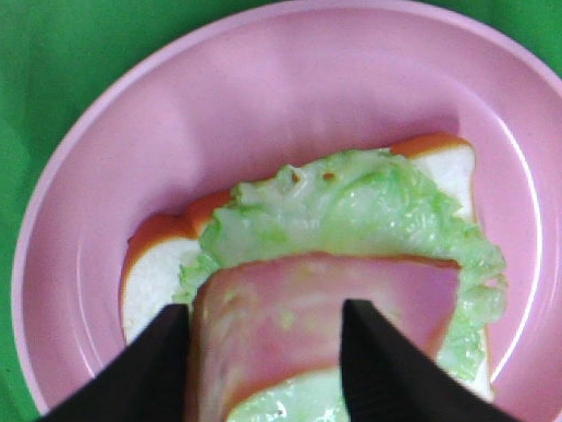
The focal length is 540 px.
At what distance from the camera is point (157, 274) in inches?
7.12

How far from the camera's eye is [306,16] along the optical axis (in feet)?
0.509

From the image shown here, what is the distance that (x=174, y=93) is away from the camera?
0.167m

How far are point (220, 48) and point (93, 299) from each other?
0.326ft

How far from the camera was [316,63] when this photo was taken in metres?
0.175

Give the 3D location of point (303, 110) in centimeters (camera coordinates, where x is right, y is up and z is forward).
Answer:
(0.8, 3.4, 18.3)

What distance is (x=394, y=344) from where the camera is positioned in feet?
0.319

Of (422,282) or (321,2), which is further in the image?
(422,282)

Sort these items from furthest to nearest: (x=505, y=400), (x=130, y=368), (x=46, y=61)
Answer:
(x=505, y=400), (x=46, y=61), (x=130, y=368)

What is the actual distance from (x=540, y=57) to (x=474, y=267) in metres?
0.081

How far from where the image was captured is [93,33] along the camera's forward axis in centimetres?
17.6

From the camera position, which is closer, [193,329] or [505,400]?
[193,329]

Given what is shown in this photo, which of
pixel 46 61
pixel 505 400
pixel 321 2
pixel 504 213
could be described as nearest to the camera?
pixel 321 2

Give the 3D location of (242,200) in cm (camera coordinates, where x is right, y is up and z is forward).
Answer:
(-1.3, 0.4, 17.5)

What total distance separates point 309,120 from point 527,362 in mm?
134

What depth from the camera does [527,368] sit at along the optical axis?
223 millimetres

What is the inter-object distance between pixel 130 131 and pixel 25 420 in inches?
5.10

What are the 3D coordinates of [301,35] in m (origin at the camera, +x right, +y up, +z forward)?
(0.006, 0.054, 0.164)

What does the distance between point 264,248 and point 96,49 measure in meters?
0.087

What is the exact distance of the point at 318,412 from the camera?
0.662 feet

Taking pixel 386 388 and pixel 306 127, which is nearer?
pixel 386 388

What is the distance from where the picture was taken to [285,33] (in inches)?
6.36

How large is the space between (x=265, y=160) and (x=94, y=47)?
0.069m
